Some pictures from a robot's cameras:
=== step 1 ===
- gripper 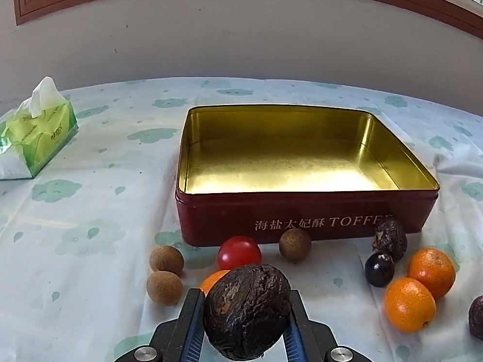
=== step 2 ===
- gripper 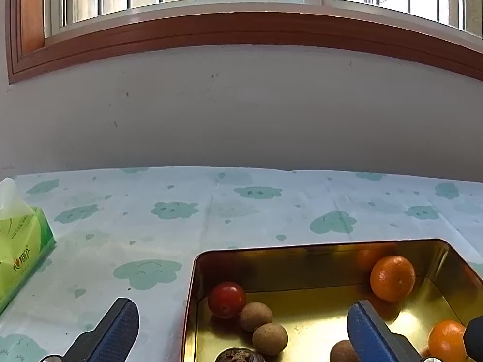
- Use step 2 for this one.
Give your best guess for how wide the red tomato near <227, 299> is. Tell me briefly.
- Just about 27 mm.
